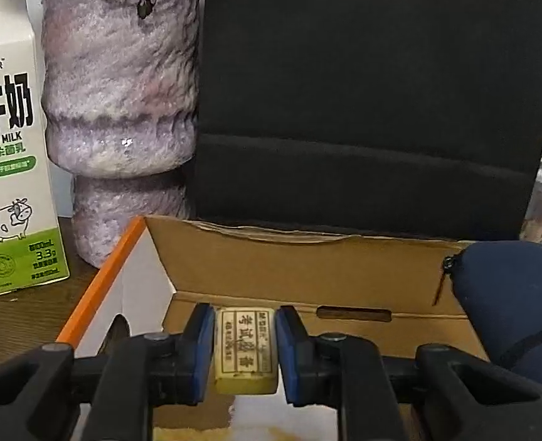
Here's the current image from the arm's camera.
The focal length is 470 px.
what depth is the spot at (488, 389) at 8.2 cm
Which of these is closer to the viewer: the open cardboard box at (311, 266) or the small yellow block at (244, 350)? the small yellow block
If I'm looking through this camera, how far away is the spot at (460, 161)? 31.3 cm
How much distance separates the camera from the spot at (6, 95)? 27.7 cm
